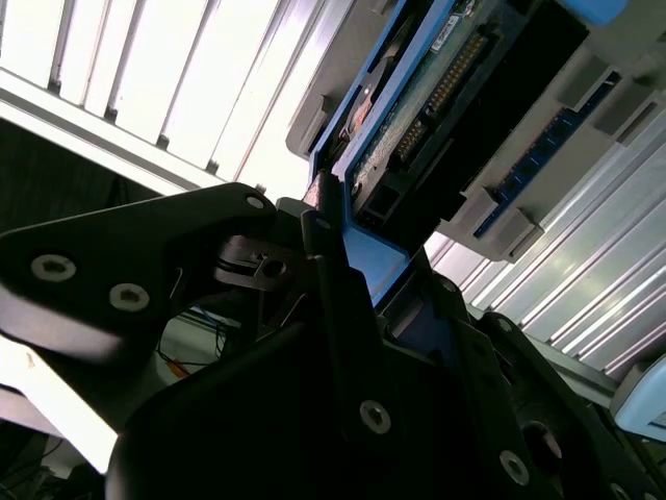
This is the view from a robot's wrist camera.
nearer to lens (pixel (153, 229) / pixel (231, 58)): pixel (153, 229)
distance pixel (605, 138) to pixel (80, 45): 36.7cm
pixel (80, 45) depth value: 27.2cm
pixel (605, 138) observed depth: 28.9cm
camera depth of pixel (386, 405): 7.1cm
